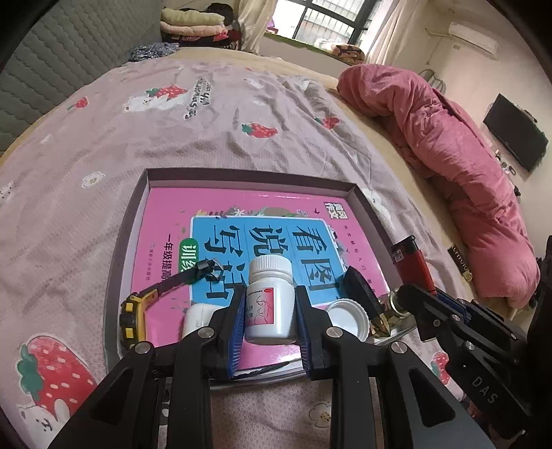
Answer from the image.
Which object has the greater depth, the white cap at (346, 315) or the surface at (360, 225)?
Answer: surface at (360, 225)
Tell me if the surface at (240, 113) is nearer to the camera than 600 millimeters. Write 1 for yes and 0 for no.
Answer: 1
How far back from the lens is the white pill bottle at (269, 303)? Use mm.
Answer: 99
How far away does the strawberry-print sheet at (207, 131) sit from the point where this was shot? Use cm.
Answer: 32.7
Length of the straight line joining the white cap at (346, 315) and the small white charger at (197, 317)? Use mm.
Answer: 138
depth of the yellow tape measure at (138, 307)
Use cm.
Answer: 12.3
